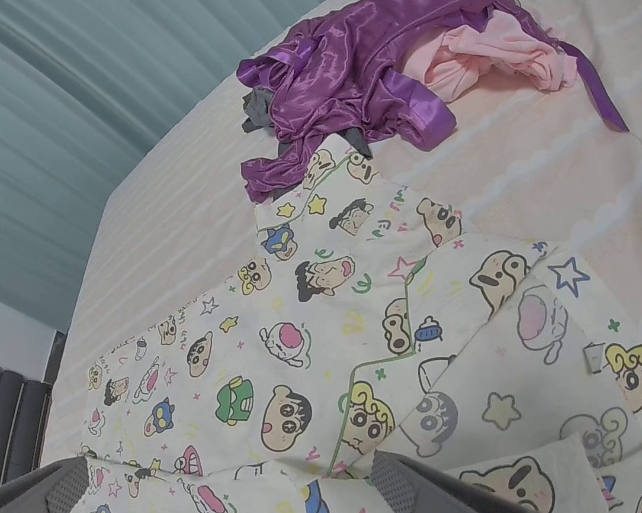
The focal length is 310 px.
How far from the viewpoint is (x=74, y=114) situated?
1078mm

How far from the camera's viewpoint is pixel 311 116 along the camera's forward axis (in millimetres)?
390

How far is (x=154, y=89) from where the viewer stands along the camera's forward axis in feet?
3.878

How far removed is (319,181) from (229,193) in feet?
0.684

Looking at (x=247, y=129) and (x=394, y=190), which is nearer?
(x=394, y=190)

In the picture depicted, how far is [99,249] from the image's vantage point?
79.7 cm

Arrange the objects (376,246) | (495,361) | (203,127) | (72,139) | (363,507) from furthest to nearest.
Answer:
1. (72,139)
2. (203,127)
3. (376,246)
4. (495,361)
5. (363,507)

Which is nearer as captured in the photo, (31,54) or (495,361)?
(495,361)

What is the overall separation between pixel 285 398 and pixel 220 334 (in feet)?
0.378

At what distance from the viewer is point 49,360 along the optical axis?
1.516 m

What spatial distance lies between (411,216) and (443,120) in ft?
0.425

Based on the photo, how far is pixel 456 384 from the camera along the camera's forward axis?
18.7 cm

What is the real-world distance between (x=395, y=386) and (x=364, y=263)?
0.104 m

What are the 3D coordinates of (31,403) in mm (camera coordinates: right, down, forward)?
(-1726, 870, 1162)

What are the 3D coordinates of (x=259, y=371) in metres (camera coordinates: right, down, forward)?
(-0.052, 0.102, 0.257)

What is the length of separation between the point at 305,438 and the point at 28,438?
6.604ft

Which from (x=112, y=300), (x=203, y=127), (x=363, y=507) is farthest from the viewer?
(x=203, y=127)

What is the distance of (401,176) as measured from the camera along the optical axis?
0.327m

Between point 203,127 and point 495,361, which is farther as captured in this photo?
point 203,127

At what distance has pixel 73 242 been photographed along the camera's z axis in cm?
141.7

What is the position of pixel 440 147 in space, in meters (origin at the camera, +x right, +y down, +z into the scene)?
(0.127, -0.112, 0.322)

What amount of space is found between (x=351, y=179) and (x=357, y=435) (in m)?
0.247

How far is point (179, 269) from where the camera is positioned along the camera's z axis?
1.449ft
